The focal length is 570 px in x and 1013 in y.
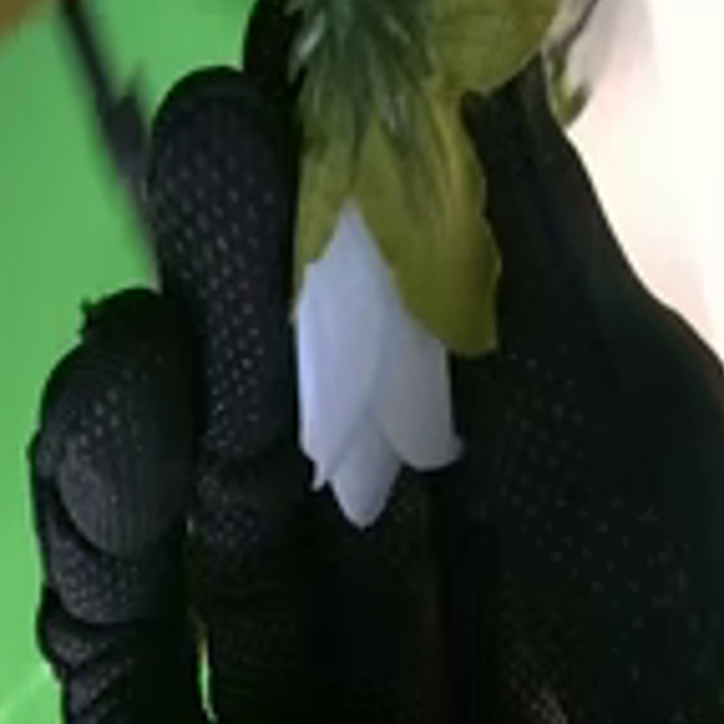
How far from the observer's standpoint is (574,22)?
263.7 centimetres

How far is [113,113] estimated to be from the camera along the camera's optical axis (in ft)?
1.178

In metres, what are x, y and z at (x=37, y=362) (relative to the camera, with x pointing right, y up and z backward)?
(-0.583, 0.000, -1.007)

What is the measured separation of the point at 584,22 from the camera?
104.22 inches

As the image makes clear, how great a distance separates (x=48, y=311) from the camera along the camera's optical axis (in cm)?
100.9

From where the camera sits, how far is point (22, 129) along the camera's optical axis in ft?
3.225

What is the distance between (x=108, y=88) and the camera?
35.9 centimetres

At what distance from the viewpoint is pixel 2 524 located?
1.004 meters

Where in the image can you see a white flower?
(367, 372)

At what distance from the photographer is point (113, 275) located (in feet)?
3.444
